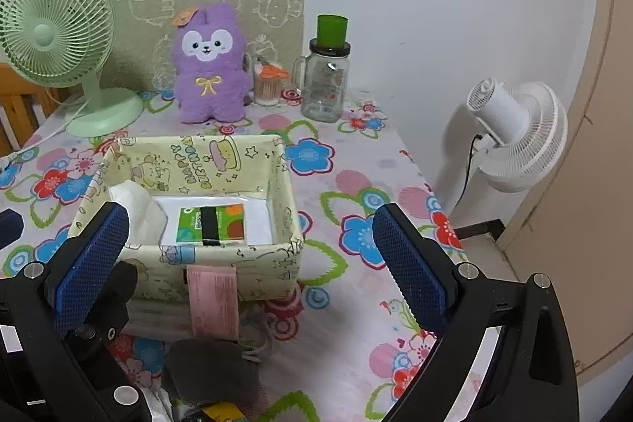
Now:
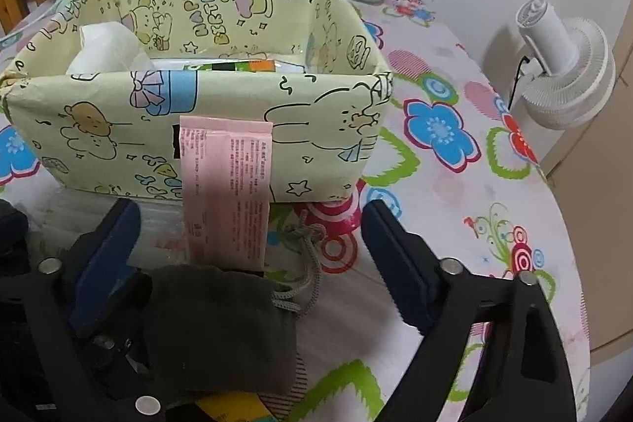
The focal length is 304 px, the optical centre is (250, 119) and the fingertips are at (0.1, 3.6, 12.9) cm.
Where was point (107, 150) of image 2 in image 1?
[142, 277]
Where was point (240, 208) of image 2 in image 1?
[222, 309]
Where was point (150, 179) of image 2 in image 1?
[167, 290]
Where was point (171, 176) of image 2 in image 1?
[181, 289]
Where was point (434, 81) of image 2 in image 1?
[371, 195]
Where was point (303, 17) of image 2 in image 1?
[263, 168]
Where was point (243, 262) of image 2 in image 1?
[226, 336]
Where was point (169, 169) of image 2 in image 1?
[180, 286]
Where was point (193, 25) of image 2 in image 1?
[185, 176]
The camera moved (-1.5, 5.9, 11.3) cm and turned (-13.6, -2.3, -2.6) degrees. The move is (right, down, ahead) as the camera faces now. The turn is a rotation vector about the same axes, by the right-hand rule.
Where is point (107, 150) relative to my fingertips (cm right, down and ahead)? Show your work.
Match in image 1: (142, 277)
Lens distortion: too large to triangulate
Depth ≈ 14.0 cm
Right of the camera ≈ -7.2 cm
Down from the camera ≈ 1.5 cm
Offset = (right, down, depth) - fingertips = (-7.2, 1.5, 14.0) - (0.1, 3.6, 12.9) = (-7.3, -2.1, 1.1) cm
Between the fingers? no
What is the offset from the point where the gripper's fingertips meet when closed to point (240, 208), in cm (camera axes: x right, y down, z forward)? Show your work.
Match in image 1: (222, 309)
Lens distortion: too large to triangulate
Depth ≈ 13.0 cm
Right of the camera = (x - centre x) × depth / focal length = (240 - 250) × 13.0 / 304 = -0.4 cm
Down from the camera = (y - centre y) × depth / focal length = (208 - 119) × 13.0 / 304 = 3.8 cm
Offset = (right, down, depth) - fingertips = (-0.4, 3.8, 13.0) - (0.1, 3.6, 12.9) = (-0.5, 0.2, 0.1) cm
Between the fingers? yes
